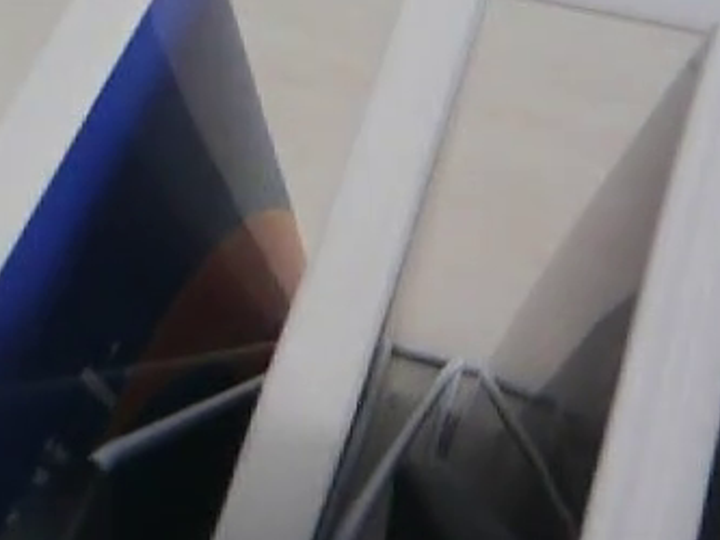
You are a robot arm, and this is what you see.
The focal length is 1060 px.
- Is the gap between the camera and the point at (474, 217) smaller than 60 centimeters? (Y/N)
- Y
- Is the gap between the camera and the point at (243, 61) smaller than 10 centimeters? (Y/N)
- N
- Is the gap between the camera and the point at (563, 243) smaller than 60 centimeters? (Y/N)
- Y
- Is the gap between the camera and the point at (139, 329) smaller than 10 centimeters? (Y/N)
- N
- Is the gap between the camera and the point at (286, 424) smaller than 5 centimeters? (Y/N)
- N
